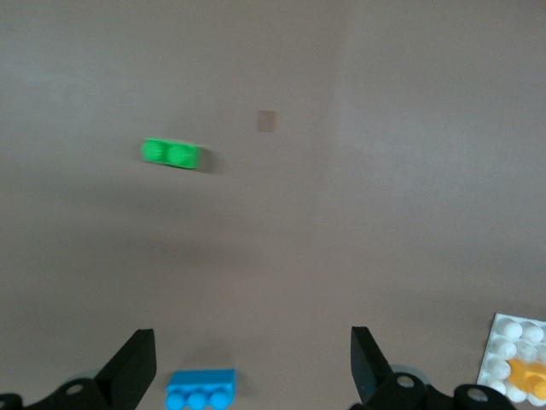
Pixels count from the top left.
Looking through the gripper camera, what's the vertical distance between the gripper's aim line and the green two-stud brick at (159, 151) (cm)?
11.2 cm up
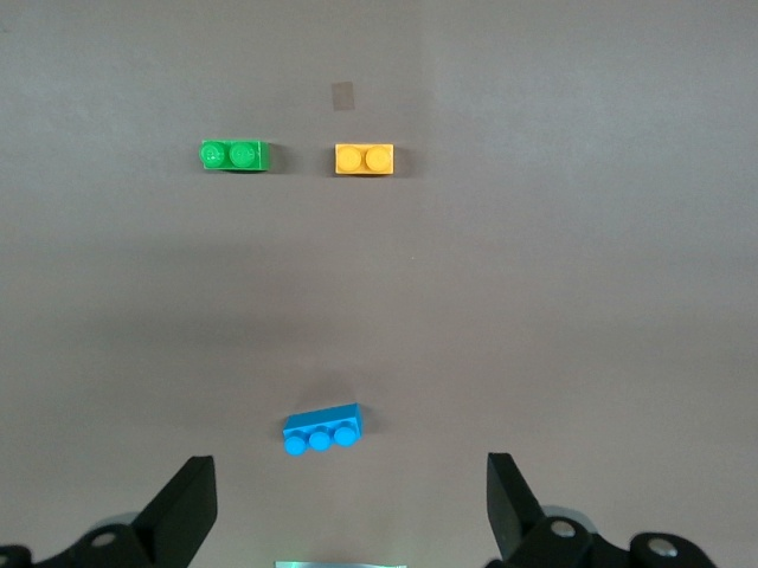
Looking through the gripper camera, what's the vertical distance between the gripper's aim line and the green two-stud brick at (219, 154) (cm)?
17.5 cm up
